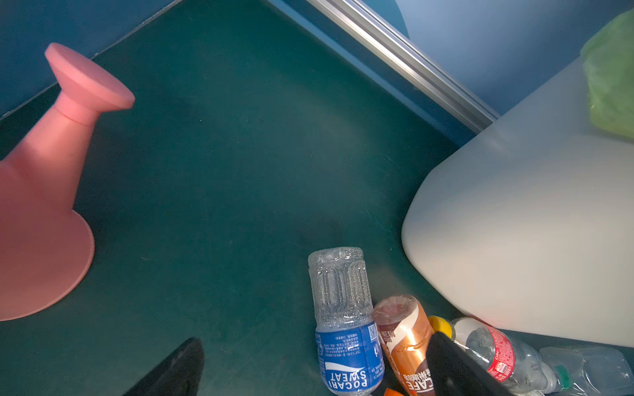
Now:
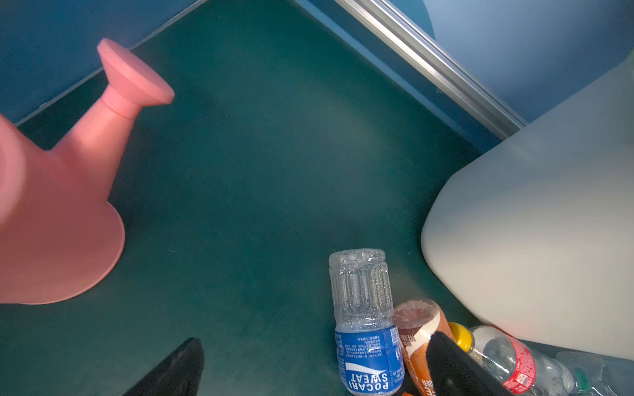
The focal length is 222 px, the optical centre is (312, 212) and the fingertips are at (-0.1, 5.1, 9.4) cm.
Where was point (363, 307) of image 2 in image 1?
[341, 305]
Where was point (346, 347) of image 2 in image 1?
[325, 347]
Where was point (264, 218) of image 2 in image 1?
[241, 221]
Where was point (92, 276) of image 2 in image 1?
[59, 288]
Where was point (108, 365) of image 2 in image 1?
[79, 380]
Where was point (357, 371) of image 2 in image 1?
[337, 370]
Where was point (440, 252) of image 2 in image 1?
[422, 247]
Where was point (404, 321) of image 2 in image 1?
[385, 317]
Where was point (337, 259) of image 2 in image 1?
[315, 258]
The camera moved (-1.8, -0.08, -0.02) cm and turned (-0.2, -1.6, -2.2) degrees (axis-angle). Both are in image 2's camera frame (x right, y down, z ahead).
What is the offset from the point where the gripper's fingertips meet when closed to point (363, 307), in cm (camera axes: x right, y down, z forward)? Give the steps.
Match in image 1: (341, 305)
Lens distortion: small
With the camera's turn undone = (341, 305) rotated by (0.2, 1.6, 2.2) degrees = (344, 306)
Parallax in x = 344 − 363 = -19 px
Pixels from centre = 344 − 312 = 32 px
Depth = (focal length × move right − pixels from centre × move ahead) ÷ parallax = (222 × (-1.8) − 32 × (-0.02)) ÷ (-19) = (-399.6 − (-0.64)) ÷ (-19) = -398.96 ÷ (-19) = 21.0 cm
Right of the camera ≈ 4.8 cm
Down from the camera ≈ 8.3 cm
From the fingertips = (right, down, depth) − fingertips = (4.8, 8.3, 21.0) − (-0.1, 5.1, 9.4) = (4.9, 3.2, 11.6) cm
Would closing now pinch that exact spot? no
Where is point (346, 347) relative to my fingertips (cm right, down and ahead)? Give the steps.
Match in image 1: (325, 347)
Lens distortion: small
With the camera's turn undone = (325, 347) rotated by (0.2, 1.6, 2.2) degrees = (326, 347)
Parallax in x = 326 − 346 = -20 px
Pixels from centre = 326 − 312 = 14 px
Depth = (focal length × move right − pixels from centre × move ahead) ÷ parallax = (222 × (-1.8) − 14 × (-0.02)) ÷ (-20) = (-399.6 − (-0.28)) ÷ (-20) = -399.32 ÷ (-20) = 20.0 cm
Right of the camera ≈ 3.1 cm
Down from the camera ≈ 11.3 cm
From the fingertips = (right, down, depth) − fingertips = (3.1, 11.3, 20.0) − (-0.1, 5.1, 9.4) = (3.2, 6.2, 10.6) cm
Would closing now pinch that exact spot? no
